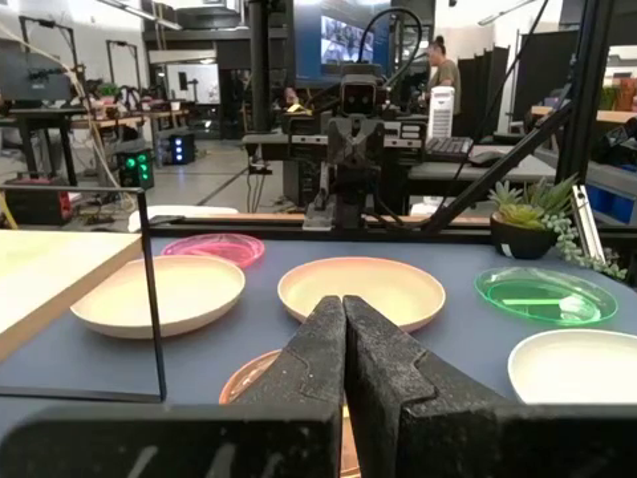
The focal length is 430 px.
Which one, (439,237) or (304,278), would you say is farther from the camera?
(439,237)

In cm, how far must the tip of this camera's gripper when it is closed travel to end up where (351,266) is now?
49.1

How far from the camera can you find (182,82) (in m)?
5.291

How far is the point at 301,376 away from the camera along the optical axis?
0.212 feet

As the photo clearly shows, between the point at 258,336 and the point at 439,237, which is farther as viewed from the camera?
the point at 439,237

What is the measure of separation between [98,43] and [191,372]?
5.579 metres

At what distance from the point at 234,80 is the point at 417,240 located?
5198 mm

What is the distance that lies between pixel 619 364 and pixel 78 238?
470 mm

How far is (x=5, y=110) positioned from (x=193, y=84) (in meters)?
2.125

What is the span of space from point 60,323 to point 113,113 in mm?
5072

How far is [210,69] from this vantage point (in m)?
5.317

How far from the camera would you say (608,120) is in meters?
2.189

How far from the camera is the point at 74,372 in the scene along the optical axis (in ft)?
1.287

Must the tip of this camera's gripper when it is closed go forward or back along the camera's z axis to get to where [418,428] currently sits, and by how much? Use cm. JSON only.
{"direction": "back", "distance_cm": 5.4}

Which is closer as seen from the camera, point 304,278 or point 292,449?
point 292,449

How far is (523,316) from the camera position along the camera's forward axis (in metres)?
0.495

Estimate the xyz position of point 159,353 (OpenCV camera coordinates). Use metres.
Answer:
(-0.129, 0.093, 0.343)

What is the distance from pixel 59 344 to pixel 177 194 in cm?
453.7

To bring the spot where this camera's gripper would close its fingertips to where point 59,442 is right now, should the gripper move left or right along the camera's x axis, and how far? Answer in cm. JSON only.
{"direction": "left", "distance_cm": 2.9}

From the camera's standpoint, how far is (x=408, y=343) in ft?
0.252

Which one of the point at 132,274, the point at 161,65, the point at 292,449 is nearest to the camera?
the point at 292,449

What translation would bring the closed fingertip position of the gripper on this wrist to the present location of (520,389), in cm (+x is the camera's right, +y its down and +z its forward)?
(15.7, 10.2, 24.1)

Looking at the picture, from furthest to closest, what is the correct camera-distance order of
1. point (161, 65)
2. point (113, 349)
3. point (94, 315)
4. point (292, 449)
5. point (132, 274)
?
1. point (161, 65)
2. point (132, 274)
3. point (94, 315)
4. point (113, 349)
5. point (292, 449)

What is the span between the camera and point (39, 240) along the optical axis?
0.996 ft

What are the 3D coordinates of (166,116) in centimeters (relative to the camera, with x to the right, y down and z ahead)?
(-191.5, -154.2, 535.8)

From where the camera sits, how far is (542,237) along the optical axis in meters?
0.658

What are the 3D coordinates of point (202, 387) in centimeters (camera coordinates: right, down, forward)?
(-10.3, 13.1, 37.4)
